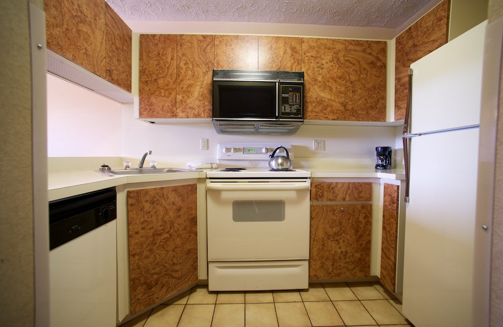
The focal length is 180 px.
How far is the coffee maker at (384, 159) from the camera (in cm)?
169.9
